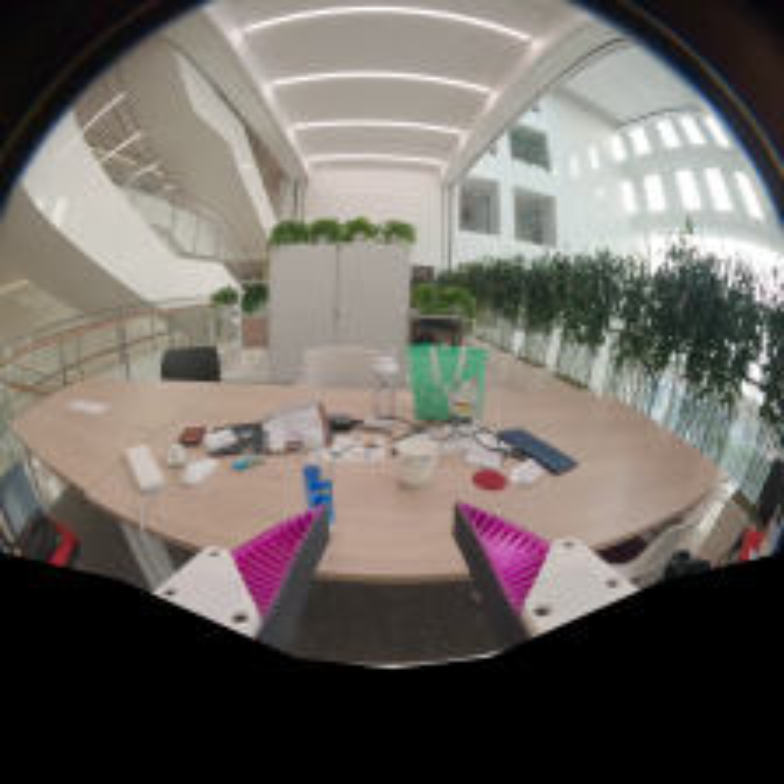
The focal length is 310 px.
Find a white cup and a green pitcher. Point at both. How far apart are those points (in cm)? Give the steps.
White cup: pixel (418, 456), depth ≈ 65.1 cm
Green pitcher: pixel (446, 369), depth ≈ 102.4 cm
Difference in the image plane ≈ 24.8 cm
Depth difference = 102.4 - 65.1 = 37.3 cm
Straight-line distance = sqrt(difference in the image plane^2 + depth difference^2) = sqrt(24.8^2 + 37.3^2) = 44.8 cm
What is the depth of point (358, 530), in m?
0.541
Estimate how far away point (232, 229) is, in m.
5.795
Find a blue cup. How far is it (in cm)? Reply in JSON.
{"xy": [320, 491], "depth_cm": 51.0}
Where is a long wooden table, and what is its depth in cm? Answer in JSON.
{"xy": [386, 519], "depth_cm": 57.8}
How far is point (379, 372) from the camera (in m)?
1.013
